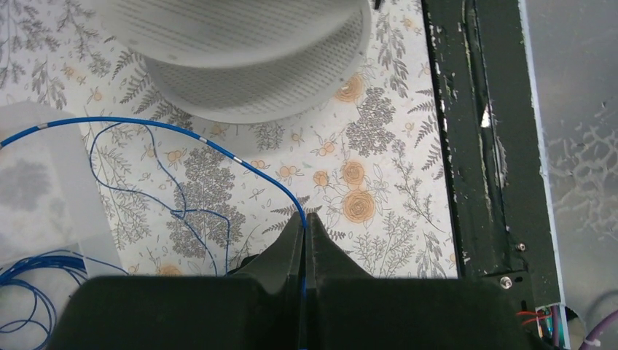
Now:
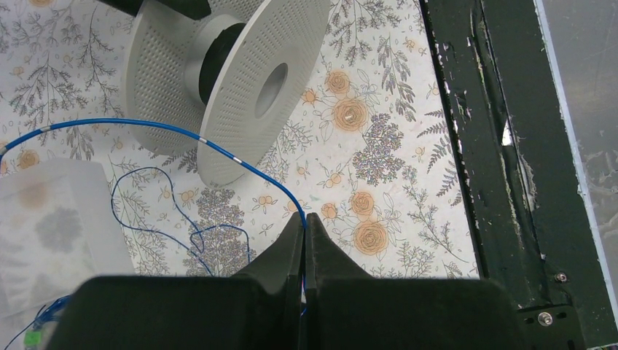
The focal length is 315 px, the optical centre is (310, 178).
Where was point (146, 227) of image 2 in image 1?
[126, 187]
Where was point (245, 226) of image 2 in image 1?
[235, 190]
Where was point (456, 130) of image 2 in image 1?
[443, 110]
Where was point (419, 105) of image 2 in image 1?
[411, 82]
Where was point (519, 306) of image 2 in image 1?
[485, 272]
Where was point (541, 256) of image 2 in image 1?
[506, 228]
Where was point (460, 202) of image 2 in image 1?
[442, 176]
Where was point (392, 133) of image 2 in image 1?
[385, 107]
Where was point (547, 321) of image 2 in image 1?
[507, 284]
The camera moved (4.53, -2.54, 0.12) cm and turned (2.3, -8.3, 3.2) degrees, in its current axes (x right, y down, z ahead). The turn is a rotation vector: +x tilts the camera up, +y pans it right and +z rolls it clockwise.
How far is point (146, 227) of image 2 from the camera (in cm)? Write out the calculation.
In image 1: (126, 187)
Lens distortion: small
Without the rotation = (126, 187) rotated by (-2.3, 8.3, -3.2) degrees = (183, 207)
Shift in x = 183 - 146 = 37 px
Pixels from centre = 183 - 310 = -127 px
Depth = (focal length · move right - pixels from centre · move ahead) / shift = (315 · 4.53 - (-127) · 0.12) / 37 = (1426.95 - (-15.24)) / 37 = 1442.19 / 37 = 39.0 cm
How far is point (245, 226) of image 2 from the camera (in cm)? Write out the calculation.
In image 1: (235, 190)
Lens distortion: small
Without the rotation = (235, 190) rotated by (-2.3, 8.3, -3.2) degrees = (283, 205)
Shift in x = 283 - 245 = 38 px
Pixels from centre = 283 - 310 = -27 px
Depth = (focal length · move right - pixels from centre · move ahead) / shift = (315 · 4.53 - (-27) · 0.12) / 38 = (1426.95 - (-3.24)) / 38 = 1430.19 / 38 = 37.6 cm
